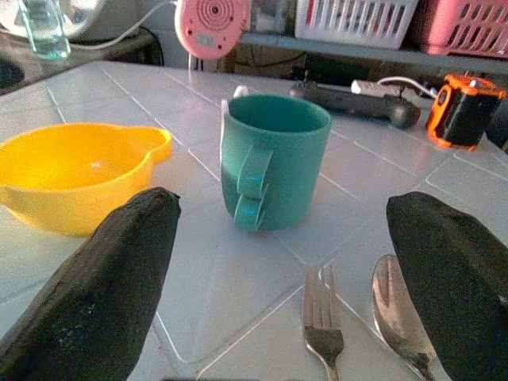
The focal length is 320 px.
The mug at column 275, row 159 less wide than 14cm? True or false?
True.
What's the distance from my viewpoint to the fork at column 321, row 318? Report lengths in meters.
0.184m.
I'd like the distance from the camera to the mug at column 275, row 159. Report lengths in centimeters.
19.8cm.
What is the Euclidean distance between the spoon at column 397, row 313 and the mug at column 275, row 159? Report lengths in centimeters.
11.3cm.
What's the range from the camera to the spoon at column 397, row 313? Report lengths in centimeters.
18.0cm.
